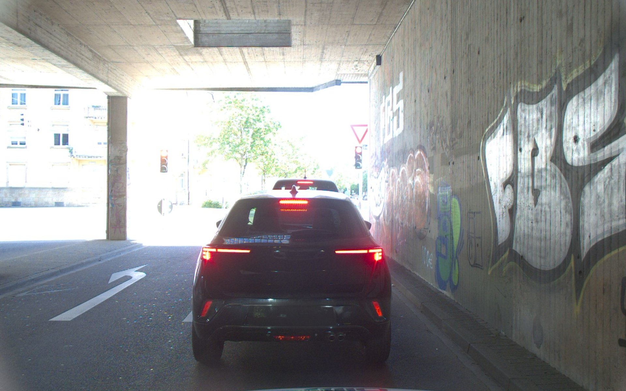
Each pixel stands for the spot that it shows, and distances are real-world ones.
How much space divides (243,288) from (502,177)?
120 inches

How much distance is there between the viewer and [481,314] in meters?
6.25

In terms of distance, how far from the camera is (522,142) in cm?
519

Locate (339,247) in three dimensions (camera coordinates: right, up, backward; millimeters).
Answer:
(180, -440, -4379)

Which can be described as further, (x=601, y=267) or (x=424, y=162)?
(x=424, y=162)

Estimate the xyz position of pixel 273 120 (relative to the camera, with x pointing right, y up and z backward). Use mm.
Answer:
(-4842, 7409, -56746)

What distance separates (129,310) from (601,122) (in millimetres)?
5702

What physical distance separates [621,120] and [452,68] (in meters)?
3.99

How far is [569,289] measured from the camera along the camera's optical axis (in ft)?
14.1

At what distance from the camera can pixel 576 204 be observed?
4.20 metres

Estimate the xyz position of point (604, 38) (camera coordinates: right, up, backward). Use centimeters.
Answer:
(209, 107, -384)

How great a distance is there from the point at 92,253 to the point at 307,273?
9464 mm

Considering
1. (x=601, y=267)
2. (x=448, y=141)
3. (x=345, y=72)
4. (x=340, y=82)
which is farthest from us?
(x=340, y=82)

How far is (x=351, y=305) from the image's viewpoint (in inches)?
172

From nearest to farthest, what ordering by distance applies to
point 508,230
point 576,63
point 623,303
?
point 623,303, point 576,63, point 508,230

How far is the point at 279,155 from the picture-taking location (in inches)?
2415

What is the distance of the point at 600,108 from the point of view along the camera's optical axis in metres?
3.88

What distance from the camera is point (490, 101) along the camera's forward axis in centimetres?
606

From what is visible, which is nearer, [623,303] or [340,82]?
[623,303]

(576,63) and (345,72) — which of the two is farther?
(345,72)

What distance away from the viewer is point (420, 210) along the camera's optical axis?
373 inches

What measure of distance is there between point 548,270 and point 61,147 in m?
49.6

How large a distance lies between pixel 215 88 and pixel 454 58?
1145 cm
